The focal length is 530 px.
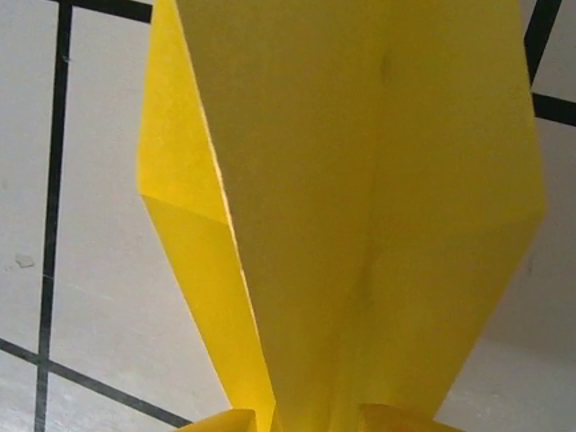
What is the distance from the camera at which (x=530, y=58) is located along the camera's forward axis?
0.10 m

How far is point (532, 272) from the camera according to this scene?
10.3 cm

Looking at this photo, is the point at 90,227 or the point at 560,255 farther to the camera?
the point at 90,227

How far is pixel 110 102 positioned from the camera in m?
0.12

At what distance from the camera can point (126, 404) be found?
0.15 m

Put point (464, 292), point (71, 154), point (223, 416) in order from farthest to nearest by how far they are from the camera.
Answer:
1. point (71, 154)
2. point (464, 292)
3. point (223, 416)

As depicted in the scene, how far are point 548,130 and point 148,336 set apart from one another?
0.345 ft

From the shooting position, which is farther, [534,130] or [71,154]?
[71,154]

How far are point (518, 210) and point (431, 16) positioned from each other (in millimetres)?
39

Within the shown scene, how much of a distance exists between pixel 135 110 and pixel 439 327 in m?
0.08

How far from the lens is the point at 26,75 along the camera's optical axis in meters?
0.13

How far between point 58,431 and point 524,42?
6.33 inches

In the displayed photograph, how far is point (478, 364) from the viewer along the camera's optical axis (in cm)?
11.0

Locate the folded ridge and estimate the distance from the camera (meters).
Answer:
[360, 155], 0.095 meters

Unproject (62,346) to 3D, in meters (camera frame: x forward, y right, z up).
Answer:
(0.148, -0.064, -0.037)

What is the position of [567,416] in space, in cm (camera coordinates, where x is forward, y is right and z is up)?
(10.7, 5.8, -4.2)

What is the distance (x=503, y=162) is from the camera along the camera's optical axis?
9.8cm

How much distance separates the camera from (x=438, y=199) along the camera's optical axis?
0.10m
